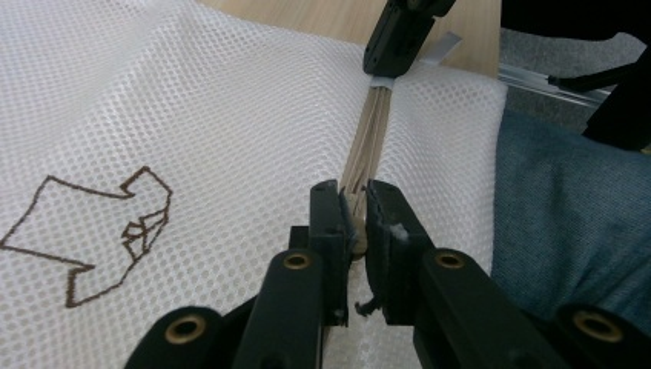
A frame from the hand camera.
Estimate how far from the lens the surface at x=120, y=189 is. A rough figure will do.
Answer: 6 inches.
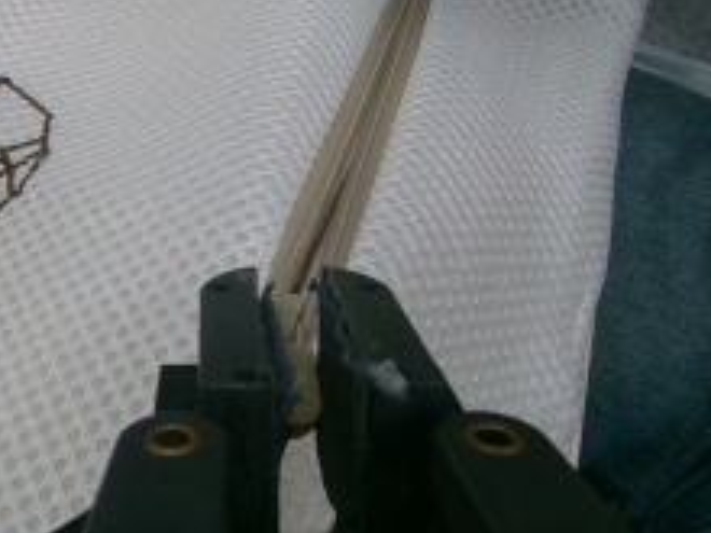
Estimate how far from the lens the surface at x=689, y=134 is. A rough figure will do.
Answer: 12 inches.
